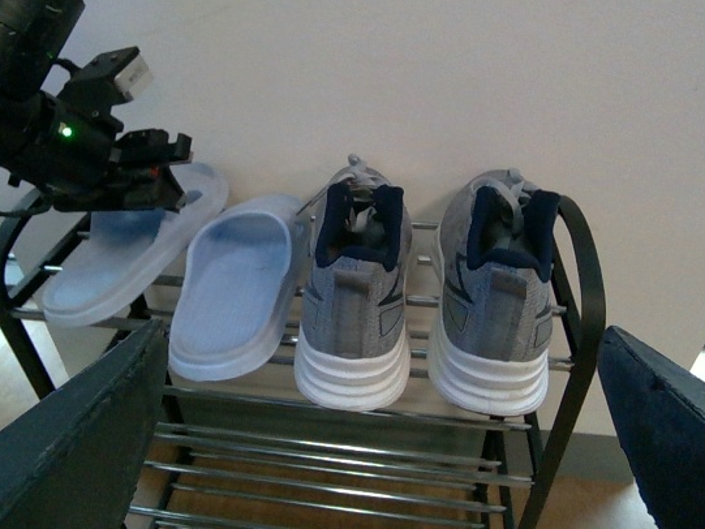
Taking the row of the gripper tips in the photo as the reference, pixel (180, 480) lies below it.
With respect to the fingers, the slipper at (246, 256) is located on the left.
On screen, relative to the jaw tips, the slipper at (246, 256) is higher.
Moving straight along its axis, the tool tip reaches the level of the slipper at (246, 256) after 14 in.
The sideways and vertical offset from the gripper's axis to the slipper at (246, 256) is 4 in left and 9 in down.
